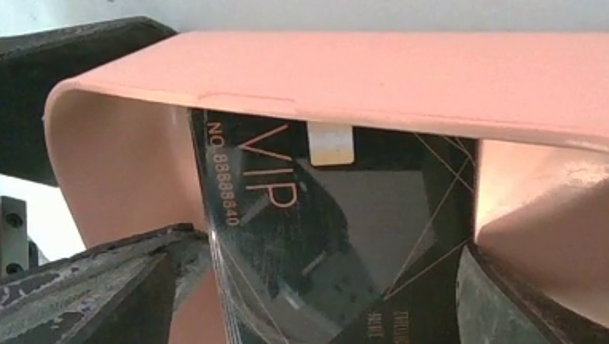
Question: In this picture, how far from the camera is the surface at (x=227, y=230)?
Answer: about 14.1 cm

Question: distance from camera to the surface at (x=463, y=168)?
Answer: about 13.0 cm

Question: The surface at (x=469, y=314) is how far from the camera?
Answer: about 13.6 cm

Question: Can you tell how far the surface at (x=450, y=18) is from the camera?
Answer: about 13.1 cm

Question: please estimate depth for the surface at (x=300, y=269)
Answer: about 14.2 cm

